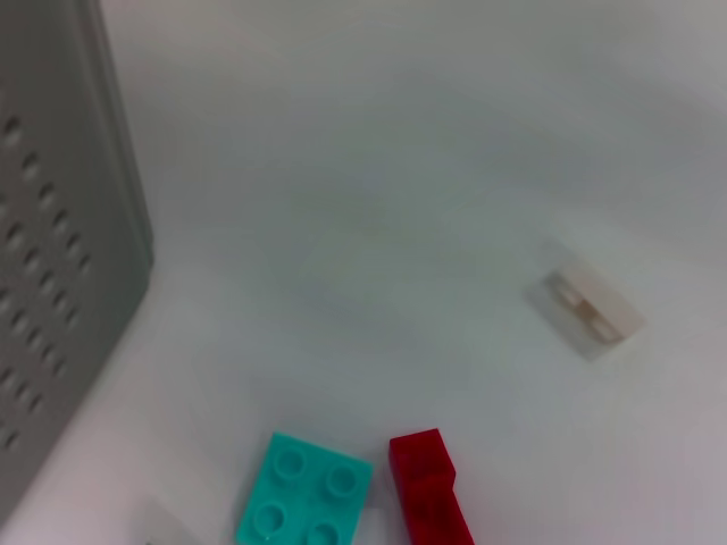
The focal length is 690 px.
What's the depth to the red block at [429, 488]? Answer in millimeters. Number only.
201

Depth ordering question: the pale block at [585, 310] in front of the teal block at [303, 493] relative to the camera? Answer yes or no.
No

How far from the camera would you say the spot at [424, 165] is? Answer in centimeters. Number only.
26.3

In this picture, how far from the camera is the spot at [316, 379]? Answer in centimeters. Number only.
22.2

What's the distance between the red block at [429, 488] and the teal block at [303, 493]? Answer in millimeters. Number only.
36

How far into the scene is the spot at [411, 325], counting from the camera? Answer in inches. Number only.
9.2

